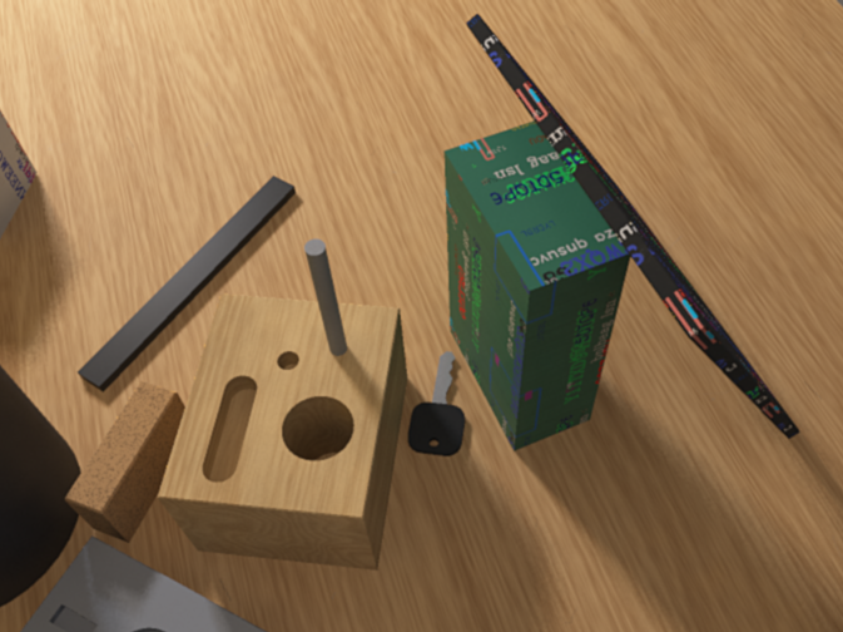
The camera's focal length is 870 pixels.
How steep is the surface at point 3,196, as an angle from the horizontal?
90 degrees

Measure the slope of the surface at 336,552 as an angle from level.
90 degrees

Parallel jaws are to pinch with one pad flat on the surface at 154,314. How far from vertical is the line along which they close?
0 degrees

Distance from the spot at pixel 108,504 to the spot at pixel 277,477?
7.2cm

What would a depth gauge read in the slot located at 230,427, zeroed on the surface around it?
1.0cm

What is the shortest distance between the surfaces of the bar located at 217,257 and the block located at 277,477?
4.6cm

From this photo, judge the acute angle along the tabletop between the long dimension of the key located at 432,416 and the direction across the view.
81 degrees

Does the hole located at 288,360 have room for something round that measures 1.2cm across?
No

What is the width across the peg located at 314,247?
0.7cm

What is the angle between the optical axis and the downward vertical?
35 degrees

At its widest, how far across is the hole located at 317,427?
2.6cm

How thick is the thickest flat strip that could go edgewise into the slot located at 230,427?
1.2cm

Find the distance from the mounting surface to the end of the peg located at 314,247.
6.1cm

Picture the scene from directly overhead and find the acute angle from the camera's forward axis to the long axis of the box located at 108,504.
25 degrees

